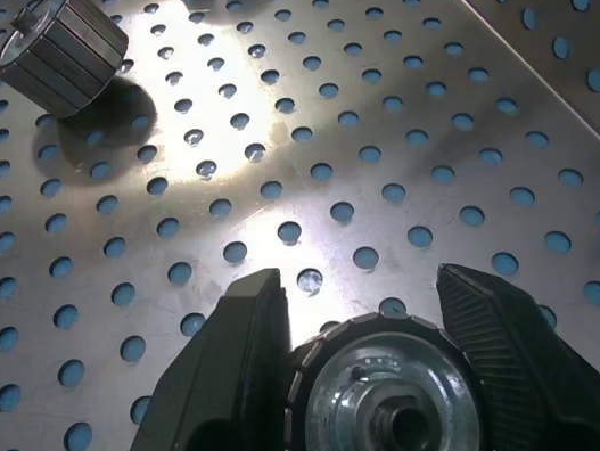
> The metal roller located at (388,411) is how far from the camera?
7.2 cm
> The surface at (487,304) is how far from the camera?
8.2 cm
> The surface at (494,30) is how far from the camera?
15.6 cm
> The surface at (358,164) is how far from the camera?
13.1 cm
